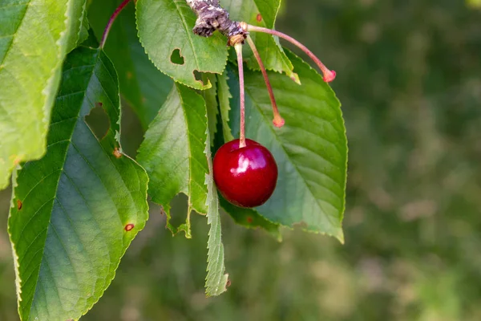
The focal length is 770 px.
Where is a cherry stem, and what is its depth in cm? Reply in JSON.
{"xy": [241, 94], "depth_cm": 22.4}
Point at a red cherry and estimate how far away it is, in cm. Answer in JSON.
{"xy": [244, 173], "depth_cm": 22.1}
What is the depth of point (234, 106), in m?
0.248
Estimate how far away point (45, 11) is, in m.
0.197
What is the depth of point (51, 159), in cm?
21.2
